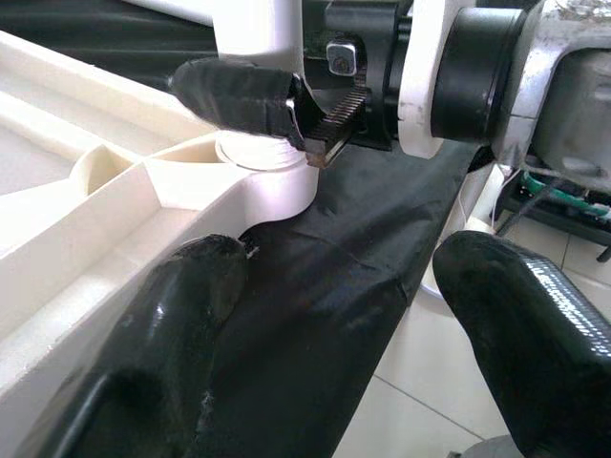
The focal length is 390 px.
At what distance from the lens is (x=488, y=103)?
0.429ft

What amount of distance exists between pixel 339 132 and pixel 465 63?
0.048 m

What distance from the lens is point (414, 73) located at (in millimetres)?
122

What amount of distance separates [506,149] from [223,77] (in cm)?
10.3

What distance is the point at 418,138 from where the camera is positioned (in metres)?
0.133

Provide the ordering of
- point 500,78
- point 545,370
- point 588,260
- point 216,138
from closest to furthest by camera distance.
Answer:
point 545,370 < point 500,78 < point 216,138 < point 588,260

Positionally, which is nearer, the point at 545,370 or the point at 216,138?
the point at 545,370

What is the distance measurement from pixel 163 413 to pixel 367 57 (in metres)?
0.120

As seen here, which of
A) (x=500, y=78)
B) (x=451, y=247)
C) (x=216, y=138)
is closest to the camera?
(x=451, y=247)

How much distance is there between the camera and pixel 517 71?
0.122m

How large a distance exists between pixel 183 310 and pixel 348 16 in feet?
0.369

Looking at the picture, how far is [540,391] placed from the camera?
63 millimetres

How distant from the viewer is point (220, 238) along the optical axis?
0.096 m

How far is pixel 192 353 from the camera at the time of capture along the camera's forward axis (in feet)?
0.220

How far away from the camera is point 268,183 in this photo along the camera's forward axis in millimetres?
218

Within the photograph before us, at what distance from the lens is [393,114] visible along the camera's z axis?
0.133 m

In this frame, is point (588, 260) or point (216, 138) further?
point (588, 260)

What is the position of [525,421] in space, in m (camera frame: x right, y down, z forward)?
(0.037, 0.033, 0.066)

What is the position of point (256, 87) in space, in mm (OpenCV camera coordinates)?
(-18, -48, 131)

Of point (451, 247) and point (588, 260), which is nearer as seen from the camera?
point (451, 247)

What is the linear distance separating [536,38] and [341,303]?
0.144 m

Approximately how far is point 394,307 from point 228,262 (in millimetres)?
141

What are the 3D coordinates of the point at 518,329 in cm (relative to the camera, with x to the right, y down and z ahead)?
(3.7, 1.8, 6.8)
